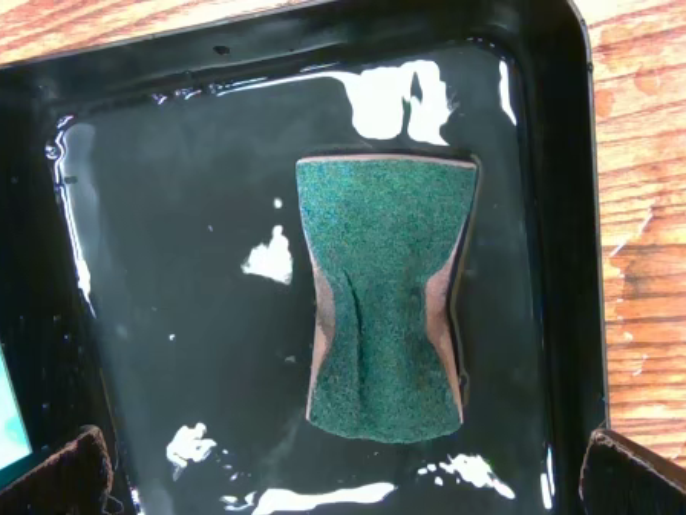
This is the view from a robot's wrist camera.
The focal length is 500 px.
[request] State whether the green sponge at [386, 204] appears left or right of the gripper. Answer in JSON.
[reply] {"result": "right"}
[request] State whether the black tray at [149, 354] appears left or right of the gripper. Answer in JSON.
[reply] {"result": "left"}
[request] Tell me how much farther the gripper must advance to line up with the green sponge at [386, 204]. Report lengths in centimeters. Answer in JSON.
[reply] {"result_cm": 7.6}
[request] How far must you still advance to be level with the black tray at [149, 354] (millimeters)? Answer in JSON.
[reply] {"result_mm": 95}
